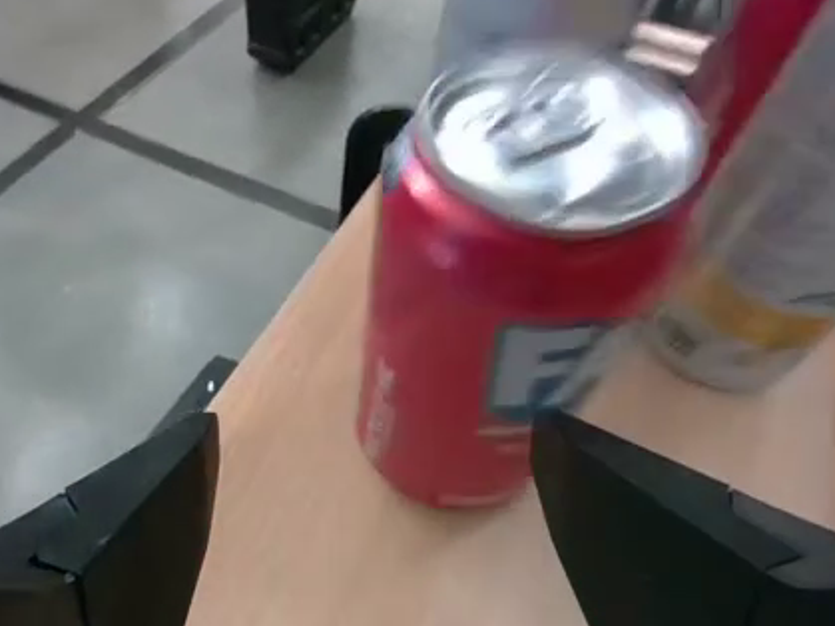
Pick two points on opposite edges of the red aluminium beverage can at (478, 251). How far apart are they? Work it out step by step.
Real size ≈ 5.4 cm
Endpoints: (386, 190), (614, 343)
Size in pixels = sqrt((614 - 386)^2 + (343 - 190)^2) = 275 px
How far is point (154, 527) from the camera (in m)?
0.076
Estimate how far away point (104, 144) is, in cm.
189.9
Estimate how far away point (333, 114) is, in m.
2.017
